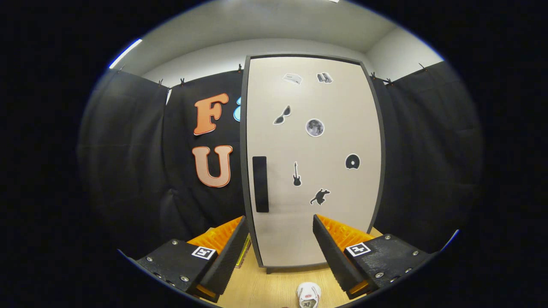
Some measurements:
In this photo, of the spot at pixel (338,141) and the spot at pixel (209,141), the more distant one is the spot at pixel (209,141).
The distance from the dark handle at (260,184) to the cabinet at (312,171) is 122 mm.
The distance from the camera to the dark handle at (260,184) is 301 mm.
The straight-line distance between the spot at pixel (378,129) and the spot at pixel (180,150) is 1170 mm.
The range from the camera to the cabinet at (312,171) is 313 mm.
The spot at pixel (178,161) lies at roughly 890 mm from the camera.
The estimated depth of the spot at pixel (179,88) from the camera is 869 mm.
